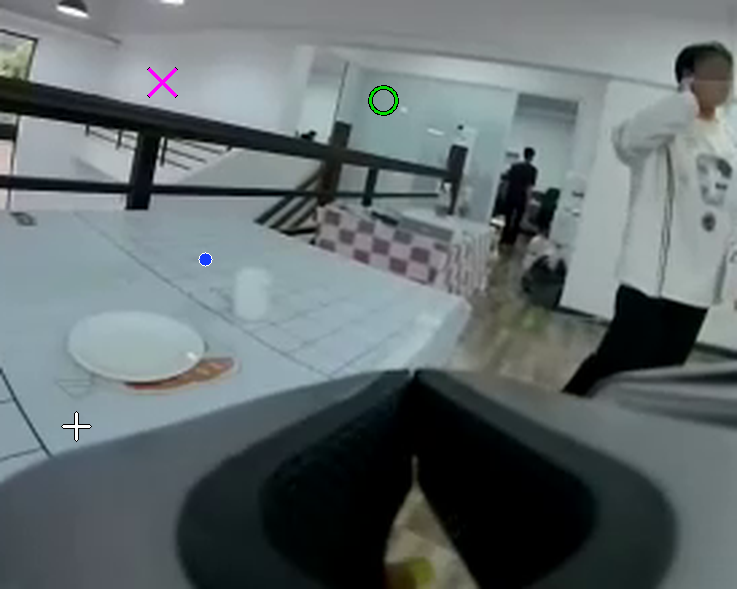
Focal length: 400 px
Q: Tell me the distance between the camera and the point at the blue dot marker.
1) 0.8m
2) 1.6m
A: 1
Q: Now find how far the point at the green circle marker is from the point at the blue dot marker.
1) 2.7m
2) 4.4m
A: 2
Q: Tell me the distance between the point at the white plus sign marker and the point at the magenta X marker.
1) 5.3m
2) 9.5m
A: 1
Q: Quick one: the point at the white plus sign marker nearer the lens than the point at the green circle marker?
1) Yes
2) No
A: 1
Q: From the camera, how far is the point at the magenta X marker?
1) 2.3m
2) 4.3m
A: 2
